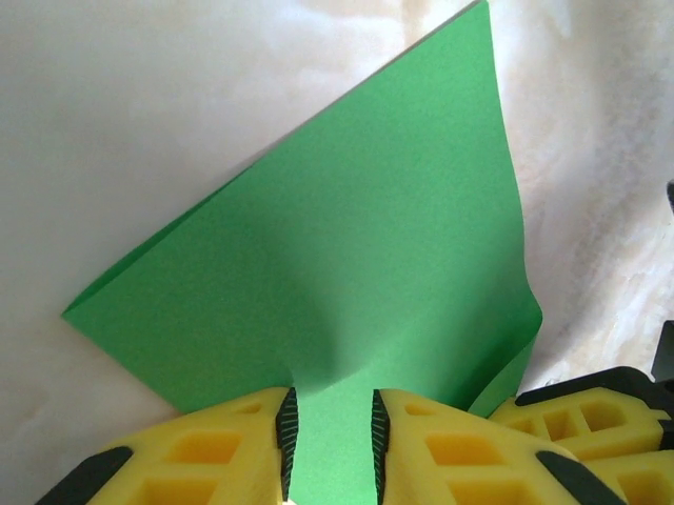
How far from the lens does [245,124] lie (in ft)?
0.219

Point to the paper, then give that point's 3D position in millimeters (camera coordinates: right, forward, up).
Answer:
[348, 241], at (4, 87, 3)

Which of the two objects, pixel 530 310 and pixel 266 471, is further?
pixel 530 310

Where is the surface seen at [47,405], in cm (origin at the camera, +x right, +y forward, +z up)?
(-4.4, 6.4, -2.3)

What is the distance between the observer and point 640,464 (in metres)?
0.103

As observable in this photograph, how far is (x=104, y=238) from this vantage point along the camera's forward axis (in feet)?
0.199

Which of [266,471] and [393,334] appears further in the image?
[393,334]

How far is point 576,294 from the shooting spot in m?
0.166

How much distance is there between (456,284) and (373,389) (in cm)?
3.7

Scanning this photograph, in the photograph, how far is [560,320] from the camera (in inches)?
6.53

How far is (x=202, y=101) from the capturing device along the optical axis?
2.43 inches

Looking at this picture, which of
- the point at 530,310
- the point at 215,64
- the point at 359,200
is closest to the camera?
the point at 215,64

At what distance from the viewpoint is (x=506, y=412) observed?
13.4 cm

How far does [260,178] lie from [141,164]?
0.063 ft

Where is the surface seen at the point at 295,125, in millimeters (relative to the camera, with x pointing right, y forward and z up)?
(-6, 72, 23)

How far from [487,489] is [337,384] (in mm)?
47

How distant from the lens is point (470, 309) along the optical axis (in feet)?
0.407

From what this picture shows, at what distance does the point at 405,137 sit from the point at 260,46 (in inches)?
1.42
